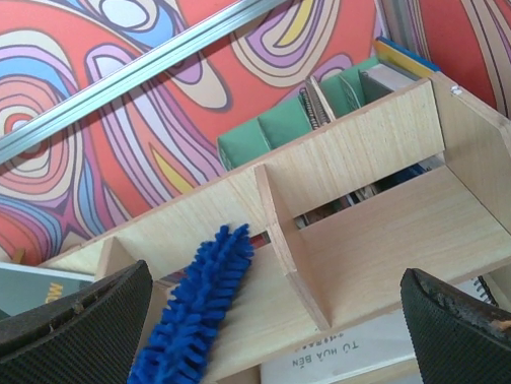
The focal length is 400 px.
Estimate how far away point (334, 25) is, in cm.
65.0
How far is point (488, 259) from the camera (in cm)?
34.9
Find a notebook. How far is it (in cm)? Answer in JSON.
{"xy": [376, 344], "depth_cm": 46.1}
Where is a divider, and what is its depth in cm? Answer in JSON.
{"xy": [291, 249], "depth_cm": 33.9}
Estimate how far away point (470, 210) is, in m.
0.393
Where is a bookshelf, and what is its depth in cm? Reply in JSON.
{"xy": [459, 222], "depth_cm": 38.9}
